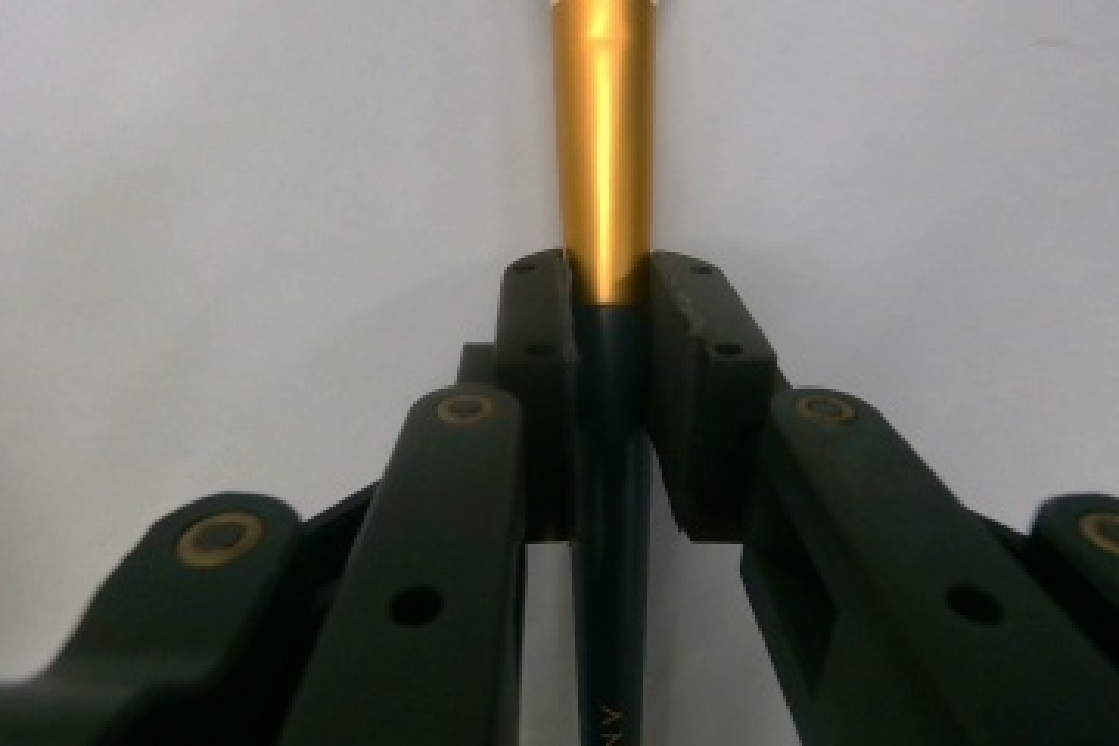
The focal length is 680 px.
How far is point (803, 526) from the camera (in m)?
0.07
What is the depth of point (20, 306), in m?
0.12
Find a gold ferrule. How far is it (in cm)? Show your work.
Pixel: (604, 141)
Opposite edges: (557, 153), (651, 153)
Span in pixels = 651 - 557 = 94 px
Physical span: about 1.4 cm
Distance from the camera = focal length * physical span / span in pixels = 680 * 1.4 / 94 = 10.1 cm
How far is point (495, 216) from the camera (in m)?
0.11
